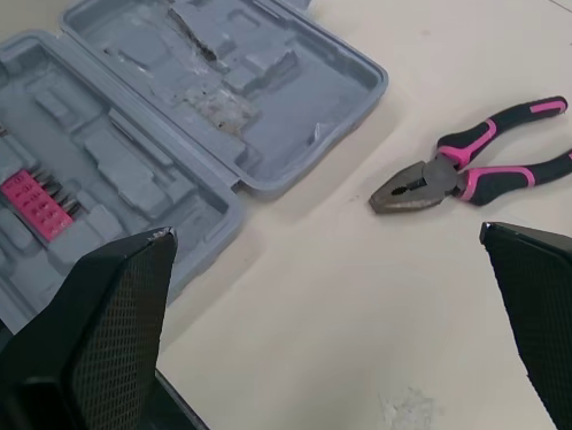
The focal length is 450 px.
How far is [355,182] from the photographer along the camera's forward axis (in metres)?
0.267

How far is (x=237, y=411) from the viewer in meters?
0.211

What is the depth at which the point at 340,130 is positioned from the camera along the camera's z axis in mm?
255

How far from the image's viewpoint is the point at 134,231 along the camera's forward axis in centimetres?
23.4

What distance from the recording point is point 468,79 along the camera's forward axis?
309 mm

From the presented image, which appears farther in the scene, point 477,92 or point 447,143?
point 477,92

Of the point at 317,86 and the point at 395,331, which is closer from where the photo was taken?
the point at 395,331

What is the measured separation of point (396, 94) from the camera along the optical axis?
0.299 meters

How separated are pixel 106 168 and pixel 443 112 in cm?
21.4

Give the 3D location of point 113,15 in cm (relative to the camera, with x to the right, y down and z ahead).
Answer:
(-12.4, -14.3, 31.3)

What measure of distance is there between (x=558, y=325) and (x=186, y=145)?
8.45 inches

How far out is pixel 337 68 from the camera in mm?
295

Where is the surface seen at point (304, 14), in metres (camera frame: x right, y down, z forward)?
(0.013, -0.136, 0.299)

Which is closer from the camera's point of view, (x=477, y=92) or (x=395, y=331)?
(x=395, y=331)

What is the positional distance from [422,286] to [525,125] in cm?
13.9

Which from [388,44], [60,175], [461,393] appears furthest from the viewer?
[388,44]

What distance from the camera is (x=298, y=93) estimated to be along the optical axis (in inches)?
11.22

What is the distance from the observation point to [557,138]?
0.948 ft

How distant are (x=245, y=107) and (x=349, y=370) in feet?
0.536

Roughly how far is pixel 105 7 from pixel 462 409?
33.4cm

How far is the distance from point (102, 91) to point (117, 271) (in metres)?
0.227

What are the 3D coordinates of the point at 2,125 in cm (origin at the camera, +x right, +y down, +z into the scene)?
(-17.0, -5.4, 26.5)

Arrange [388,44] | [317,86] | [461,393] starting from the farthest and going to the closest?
[388,44] > [317,86] > [461,393]
